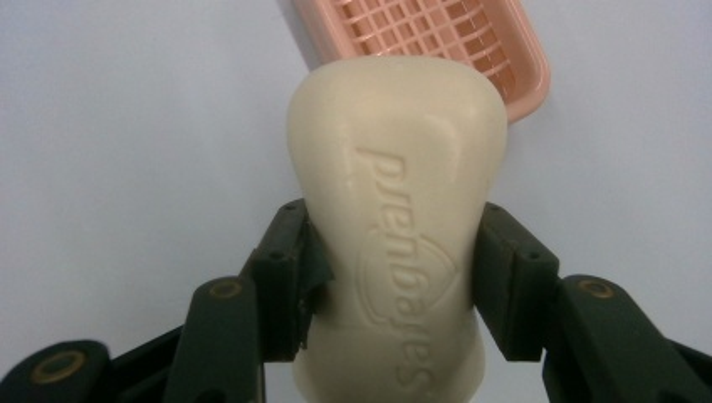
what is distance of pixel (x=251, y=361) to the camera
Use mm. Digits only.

51

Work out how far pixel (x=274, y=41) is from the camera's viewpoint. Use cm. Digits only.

18.1

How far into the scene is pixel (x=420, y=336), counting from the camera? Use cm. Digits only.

7.9

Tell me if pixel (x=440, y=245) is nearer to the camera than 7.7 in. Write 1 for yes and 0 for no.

1

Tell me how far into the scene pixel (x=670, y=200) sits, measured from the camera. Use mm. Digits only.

199

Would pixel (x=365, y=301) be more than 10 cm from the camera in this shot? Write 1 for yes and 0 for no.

0

